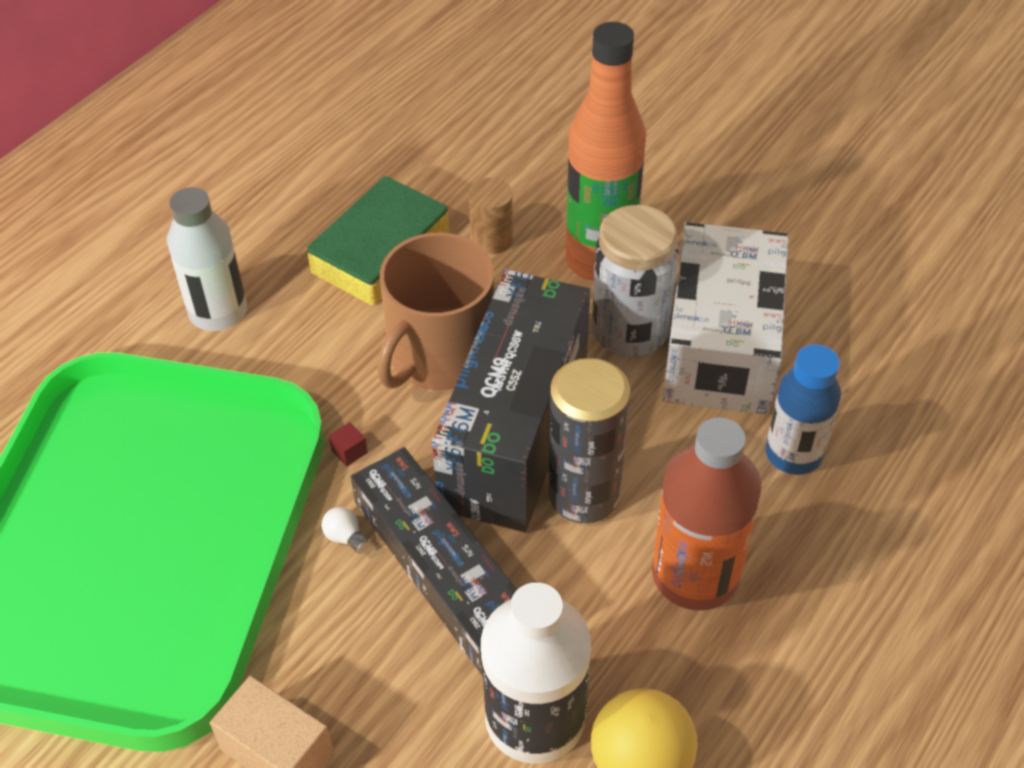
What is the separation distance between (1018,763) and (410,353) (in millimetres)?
517

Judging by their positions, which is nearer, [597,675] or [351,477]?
[597,675]

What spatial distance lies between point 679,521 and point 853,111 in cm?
56.9

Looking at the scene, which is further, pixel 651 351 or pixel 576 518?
pixel 651 351

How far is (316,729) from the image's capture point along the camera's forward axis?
868 millimetres

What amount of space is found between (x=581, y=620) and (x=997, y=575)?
33.4 cm

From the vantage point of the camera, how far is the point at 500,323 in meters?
1.017

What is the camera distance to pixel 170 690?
930 millimetres

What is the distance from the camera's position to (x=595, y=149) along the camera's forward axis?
3.457ft

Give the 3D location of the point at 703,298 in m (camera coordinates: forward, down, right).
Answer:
(1.057, -0.065, 0.146)

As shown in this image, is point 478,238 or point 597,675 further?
point 478,238

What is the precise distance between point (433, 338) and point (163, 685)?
31.6 cm

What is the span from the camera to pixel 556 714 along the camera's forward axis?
847 millimetres

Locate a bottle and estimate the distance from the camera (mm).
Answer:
(804, 411), 980 mm

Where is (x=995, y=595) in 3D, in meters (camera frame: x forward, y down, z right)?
(0.973, 0.149, 0.341)

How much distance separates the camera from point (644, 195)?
122.8 cm

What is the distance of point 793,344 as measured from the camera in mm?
1119

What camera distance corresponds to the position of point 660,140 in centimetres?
127.3
